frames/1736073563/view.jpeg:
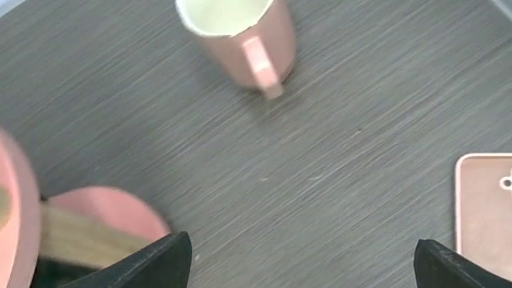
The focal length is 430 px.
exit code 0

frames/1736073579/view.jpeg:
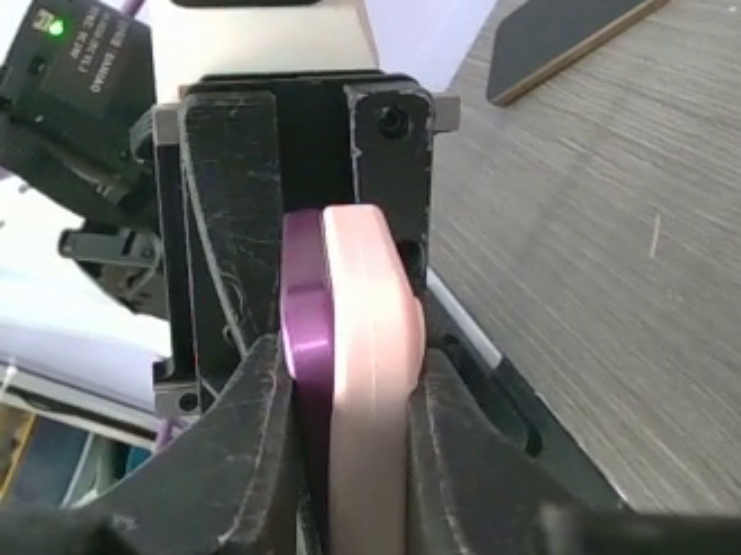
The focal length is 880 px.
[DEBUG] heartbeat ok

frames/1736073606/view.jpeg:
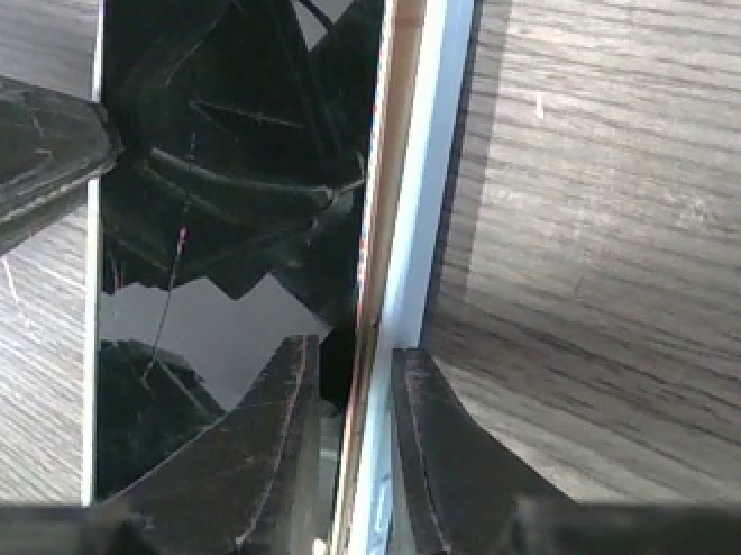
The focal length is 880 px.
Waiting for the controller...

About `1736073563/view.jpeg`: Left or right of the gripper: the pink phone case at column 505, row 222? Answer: right
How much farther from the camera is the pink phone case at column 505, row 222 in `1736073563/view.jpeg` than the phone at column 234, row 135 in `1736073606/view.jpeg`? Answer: 200 mm
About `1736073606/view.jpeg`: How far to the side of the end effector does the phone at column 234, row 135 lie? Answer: 21 mm to the left
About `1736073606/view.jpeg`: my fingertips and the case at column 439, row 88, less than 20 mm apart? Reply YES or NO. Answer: NO
